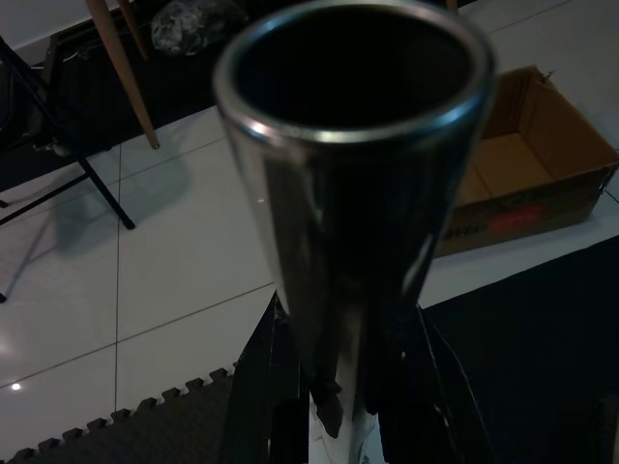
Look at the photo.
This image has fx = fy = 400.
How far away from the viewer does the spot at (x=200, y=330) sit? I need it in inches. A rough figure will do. The camera is 36in from the spot at (x=200, y=330).
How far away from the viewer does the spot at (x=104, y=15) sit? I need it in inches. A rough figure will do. The camera is 41in from the spot at (x=104, y=15).
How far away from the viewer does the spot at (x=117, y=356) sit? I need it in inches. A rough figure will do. The camera is 36in from the spot at (x=117, y=356).
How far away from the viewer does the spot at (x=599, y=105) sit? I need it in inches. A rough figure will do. The camera is 39in from the spot at (x=599, y=105).
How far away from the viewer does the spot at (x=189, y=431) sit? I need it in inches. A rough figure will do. The camera is 31in from the spot at (x=189, y=431).
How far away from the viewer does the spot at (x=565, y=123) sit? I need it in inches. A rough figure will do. The camera is 32in from the spot at (x=565, y=123).
